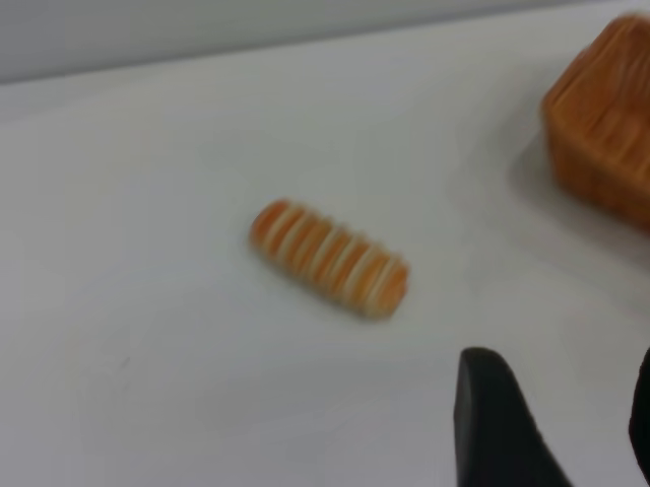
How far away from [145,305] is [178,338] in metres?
0.044

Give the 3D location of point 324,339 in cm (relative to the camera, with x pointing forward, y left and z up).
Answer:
(51.9, 0.6, -7.4)

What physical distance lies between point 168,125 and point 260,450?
0.364m

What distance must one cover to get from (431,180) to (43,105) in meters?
0.421

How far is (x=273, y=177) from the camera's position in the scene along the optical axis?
0.621 metres

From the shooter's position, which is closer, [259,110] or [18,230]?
[18,230]

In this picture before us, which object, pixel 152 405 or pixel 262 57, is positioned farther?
pixel 262 57

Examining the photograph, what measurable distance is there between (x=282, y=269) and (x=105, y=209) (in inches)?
7.23

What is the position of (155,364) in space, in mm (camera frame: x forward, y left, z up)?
(504, 142, -92)

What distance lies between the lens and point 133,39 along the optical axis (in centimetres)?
71.3

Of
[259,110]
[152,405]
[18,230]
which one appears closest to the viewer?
[152,405]

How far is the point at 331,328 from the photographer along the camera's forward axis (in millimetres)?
525

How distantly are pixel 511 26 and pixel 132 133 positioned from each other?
1.530 ft

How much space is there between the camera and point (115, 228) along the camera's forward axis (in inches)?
22.86

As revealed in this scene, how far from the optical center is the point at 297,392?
19.39 inches

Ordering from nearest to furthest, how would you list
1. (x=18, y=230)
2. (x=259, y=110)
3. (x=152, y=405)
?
1. (x=152, y=405)
2. (x=18, y=230)
3. (x=259, y=110)

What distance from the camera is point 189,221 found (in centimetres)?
58.7

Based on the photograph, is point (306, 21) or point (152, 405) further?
point (306, 21)

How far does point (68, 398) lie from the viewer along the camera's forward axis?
0.487 m

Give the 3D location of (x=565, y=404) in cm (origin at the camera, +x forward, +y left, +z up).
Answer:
(49.0, -18.2, -12.0)

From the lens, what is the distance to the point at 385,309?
505mm

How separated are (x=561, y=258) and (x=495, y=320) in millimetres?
95

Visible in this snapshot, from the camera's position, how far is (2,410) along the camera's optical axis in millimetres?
481
